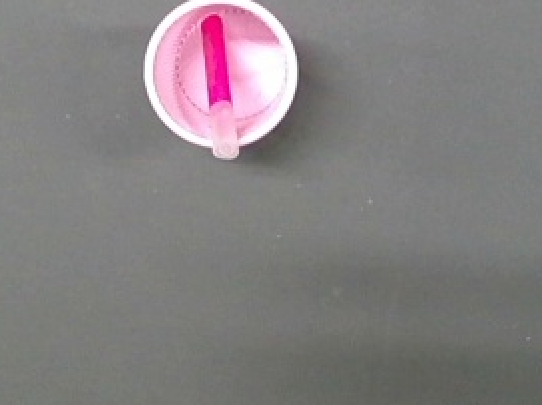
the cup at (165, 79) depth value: 48.1 cm
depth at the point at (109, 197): 56.4 cm
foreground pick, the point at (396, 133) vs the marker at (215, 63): the marker at (215, 63)
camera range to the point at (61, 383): 59.4 cm
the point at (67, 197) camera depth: 56.4 cm
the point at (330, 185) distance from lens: 56.0 cm
